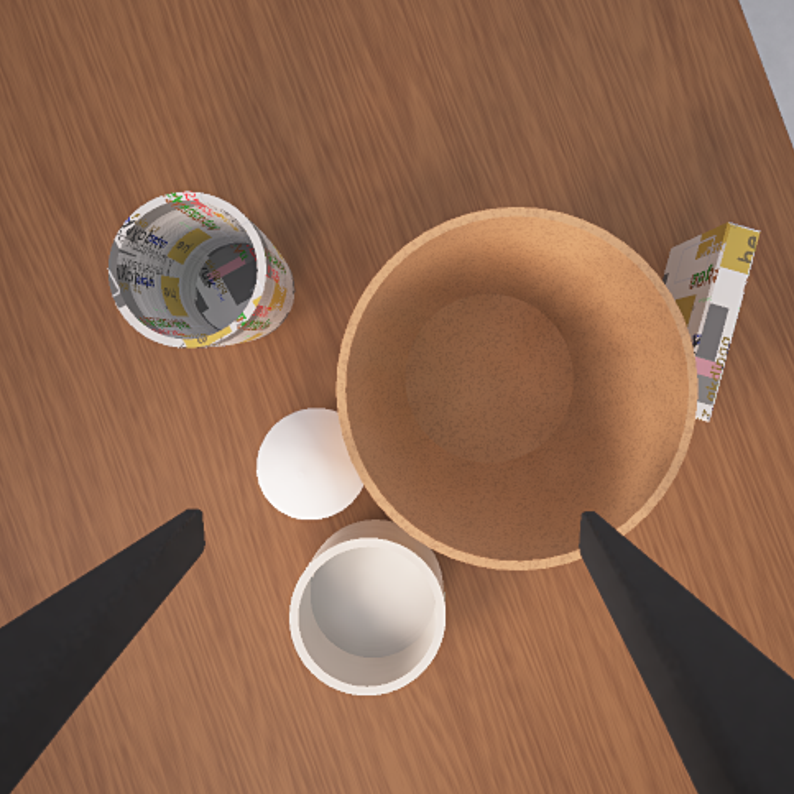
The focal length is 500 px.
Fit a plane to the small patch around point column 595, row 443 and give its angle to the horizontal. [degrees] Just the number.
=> 76
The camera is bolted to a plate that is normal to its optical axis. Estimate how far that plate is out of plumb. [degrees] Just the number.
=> 84
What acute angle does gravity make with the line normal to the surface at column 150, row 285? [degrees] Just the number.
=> 86
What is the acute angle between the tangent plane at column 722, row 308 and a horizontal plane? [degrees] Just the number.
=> 0
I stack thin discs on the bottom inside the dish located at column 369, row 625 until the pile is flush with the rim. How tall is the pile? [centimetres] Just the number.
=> 1.7
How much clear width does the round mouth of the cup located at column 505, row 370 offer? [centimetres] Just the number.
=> 9.2
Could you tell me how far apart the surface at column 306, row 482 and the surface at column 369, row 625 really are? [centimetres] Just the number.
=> 7.5
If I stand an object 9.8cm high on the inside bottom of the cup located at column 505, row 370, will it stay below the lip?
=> No
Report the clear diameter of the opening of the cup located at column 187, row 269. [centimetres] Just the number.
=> 4.4
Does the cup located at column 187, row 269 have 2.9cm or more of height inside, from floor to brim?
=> Yes
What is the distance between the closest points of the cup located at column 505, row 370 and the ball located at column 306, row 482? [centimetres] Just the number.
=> 0.9
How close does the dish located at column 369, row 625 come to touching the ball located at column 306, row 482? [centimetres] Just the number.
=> 1.0
